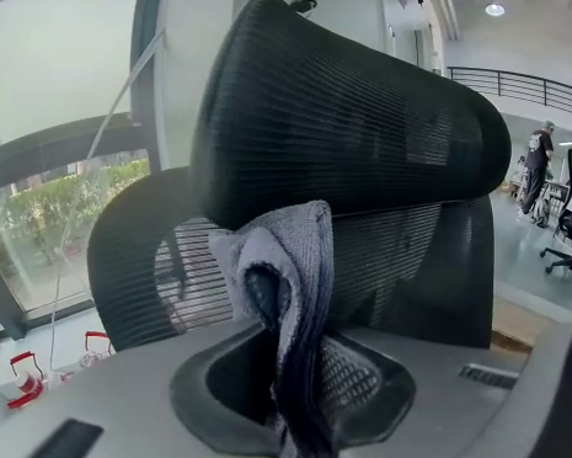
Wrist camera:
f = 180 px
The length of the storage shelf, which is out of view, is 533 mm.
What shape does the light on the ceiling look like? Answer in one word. Round
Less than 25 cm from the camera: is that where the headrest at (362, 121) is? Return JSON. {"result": true}
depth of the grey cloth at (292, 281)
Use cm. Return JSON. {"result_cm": 8.2}
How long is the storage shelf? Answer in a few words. 533 mm
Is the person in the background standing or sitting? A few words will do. Standing up
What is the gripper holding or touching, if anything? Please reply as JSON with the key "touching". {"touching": "grey cloth"}
